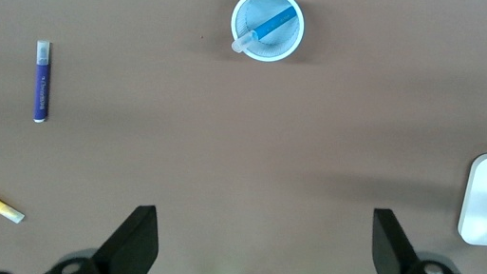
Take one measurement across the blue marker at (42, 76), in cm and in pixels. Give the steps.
Real size ≈ 13.1 cm
Edge pixels: (40, 122), (44, 41)
Size in pixels = √((44 - 40)² + (122 - 41)²) = 81 px
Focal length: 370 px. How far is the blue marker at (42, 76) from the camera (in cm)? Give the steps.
Depth = focal length · real size / size in pixels = 370 · 13.1 / 81 = 59.8 cm
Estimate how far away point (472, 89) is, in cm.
57.9
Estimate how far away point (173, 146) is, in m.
0.60
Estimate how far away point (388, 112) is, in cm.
58.9
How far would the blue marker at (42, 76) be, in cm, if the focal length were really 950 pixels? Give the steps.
Depth = focal length · real size / size in pixels = 950 · 13.1 / 81 = 153.6 cm
